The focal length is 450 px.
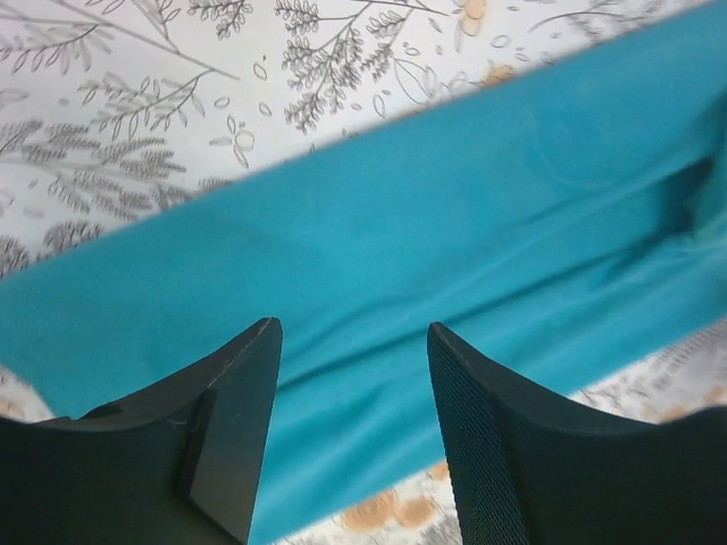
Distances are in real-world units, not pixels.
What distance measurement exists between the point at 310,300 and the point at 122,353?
0.303 ft

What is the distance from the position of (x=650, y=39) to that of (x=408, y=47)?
14.1 cm

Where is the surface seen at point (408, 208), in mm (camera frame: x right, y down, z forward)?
(28, -36, 232)

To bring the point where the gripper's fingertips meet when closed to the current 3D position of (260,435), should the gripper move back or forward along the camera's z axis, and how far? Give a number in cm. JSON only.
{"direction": "back", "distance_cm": 2.9}

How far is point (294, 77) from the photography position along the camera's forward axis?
0.193 m

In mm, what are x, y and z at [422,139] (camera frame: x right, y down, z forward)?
(33, -68, 218)

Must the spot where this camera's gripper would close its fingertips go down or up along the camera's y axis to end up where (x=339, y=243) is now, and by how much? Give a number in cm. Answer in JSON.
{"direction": "up", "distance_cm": 3.5}

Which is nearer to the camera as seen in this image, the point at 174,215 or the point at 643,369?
the point at 174,215

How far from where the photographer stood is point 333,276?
0.234m

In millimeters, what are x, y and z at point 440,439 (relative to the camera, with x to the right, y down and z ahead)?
(56, 108, 293)

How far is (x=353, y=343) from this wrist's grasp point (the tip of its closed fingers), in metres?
0.105

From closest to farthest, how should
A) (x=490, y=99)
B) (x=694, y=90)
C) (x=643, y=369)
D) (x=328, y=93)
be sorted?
(x=328, y=93)
(x=490, y=99)
(x=694, y=90)
(x=643, y=369)

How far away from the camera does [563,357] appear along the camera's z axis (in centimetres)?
30.0

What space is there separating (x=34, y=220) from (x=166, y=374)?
8.8 cm

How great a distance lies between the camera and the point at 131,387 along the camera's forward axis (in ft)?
0.692

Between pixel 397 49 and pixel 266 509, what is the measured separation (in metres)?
0.264

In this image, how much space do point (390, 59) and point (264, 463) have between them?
0.229 m

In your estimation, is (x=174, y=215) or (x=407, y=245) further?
(x=407, y=245)

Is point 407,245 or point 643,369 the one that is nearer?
point 407,245

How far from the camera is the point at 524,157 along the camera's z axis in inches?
9.37

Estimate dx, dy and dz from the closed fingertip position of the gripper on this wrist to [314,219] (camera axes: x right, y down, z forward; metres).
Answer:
(-0.018, -0.046, 0.067)

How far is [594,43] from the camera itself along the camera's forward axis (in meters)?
0.236

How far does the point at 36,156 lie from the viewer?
0.172 m

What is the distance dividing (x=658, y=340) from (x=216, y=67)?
345mm

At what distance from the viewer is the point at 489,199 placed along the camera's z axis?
0.243m

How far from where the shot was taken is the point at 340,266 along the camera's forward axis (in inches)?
9.18

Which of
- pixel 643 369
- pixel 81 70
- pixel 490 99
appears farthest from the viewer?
pixel 643 369
